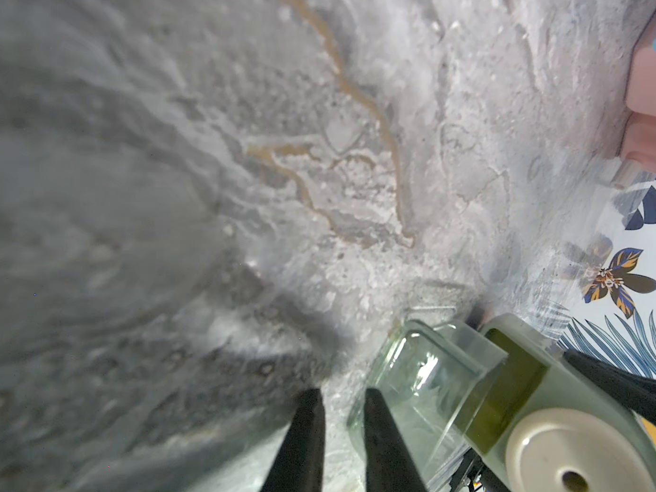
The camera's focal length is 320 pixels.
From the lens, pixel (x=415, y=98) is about 7.1 cm away.
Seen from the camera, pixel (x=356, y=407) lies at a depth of 12.6 cm.
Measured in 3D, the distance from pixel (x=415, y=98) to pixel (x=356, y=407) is 10.7 cm.
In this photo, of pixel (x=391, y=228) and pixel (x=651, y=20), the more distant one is pixel (x=651, y=20).
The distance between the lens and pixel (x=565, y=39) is 10.2 cm.
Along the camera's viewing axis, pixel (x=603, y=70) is 13.9 cm out.
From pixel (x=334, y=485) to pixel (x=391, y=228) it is 12.3 cm.
